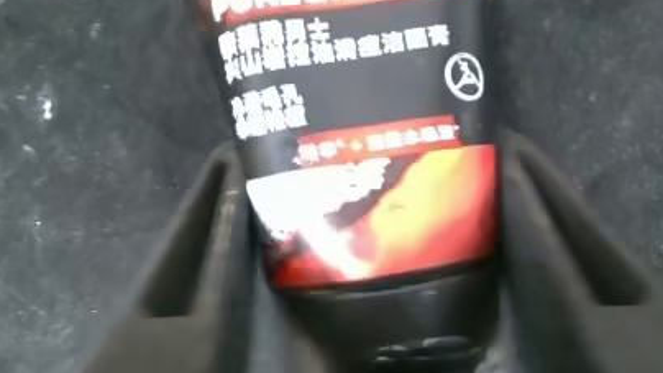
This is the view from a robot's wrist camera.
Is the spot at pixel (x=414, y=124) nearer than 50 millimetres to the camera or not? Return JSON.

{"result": false}

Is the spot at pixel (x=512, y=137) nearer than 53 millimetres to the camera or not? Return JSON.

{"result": false}

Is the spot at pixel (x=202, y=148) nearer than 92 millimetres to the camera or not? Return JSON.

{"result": false}

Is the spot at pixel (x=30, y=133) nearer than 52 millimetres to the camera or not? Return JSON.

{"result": false}

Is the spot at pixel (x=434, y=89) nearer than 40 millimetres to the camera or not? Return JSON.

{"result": false}

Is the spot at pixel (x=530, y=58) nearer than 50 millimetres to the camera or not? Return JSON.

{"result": false}

